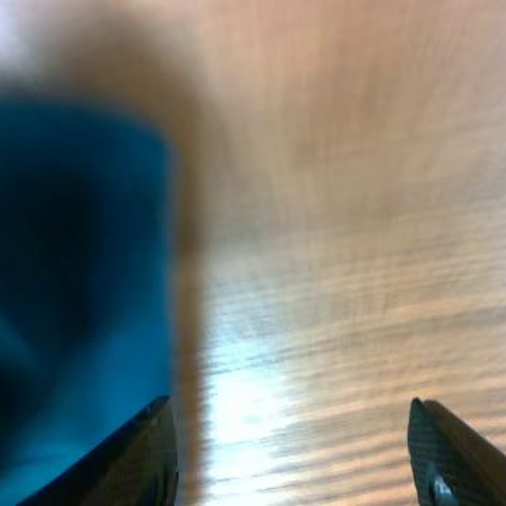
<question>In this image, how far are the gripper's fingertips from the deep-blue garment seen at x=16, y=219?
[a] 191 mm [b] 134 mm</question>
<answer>b</answer>
